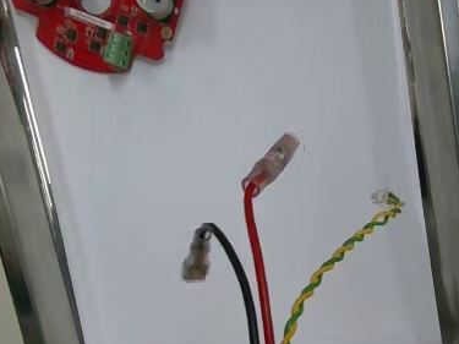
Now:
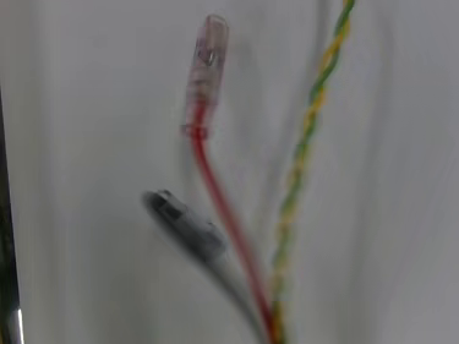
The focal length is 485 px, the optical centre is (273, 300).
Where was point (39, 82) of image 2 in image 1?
[57, 151]
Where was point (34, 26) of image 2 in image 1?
[53, 132]
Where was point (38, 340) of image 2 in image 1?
[73, 257]
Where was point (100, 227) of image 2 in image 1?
[89, 199]
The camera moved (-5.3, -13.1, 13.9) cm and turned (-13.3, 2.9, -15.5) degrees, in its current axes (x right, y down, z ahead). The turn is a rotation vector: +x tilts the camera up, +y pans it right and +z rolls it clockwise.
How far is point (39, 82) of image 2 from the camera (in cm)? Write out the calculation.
Match in image 1: (57, 151)
Lens distortion: small
Corrected for the turn = (57, 151) rotated by (13.3, -2.9, 15.5) degrees = (70, -56)
Disparity in y = -56 - 82 = -138 px
Pixels from centre = -56 - 300 = -356 px
Depth = (focal length · move down - pixels from centre · move ahead) / disparity = (485 · (-13.1) - (-356) · 13.9) / (-138) = (-6353.5 - (-4948.4)) / (-138) = -1405.1 / (-138) = 10.2 cm
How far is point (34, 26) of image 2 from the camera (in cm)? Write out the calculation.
Match in image 1: (53, 132)
Lens distortion: too large to triangulate
Estimated depth ≈ 9.5 cm
